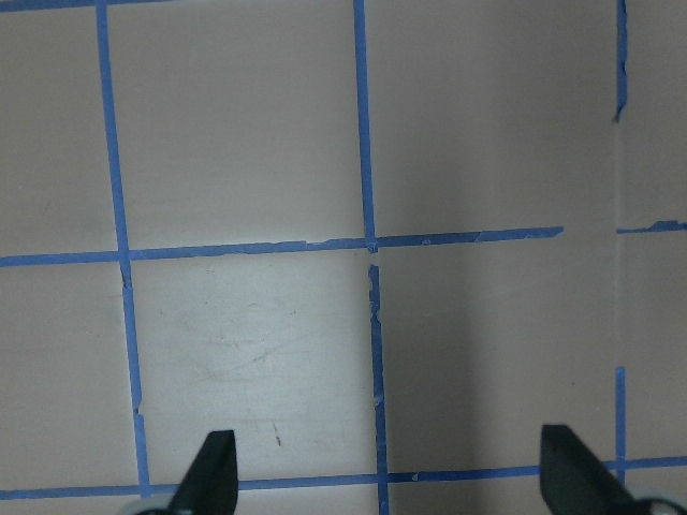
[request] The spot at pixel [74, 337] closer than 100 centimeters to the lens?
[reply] yes
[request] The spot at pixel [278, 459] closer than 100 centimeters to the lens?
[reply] yes
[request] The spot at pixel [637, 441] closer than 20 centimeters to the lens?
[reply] no
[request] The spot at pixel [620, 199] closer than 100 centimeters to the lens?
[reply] yes
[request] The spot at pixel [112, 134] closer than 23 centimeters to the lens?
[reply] no
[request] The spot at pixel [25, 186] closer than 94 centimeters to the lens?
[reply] yes
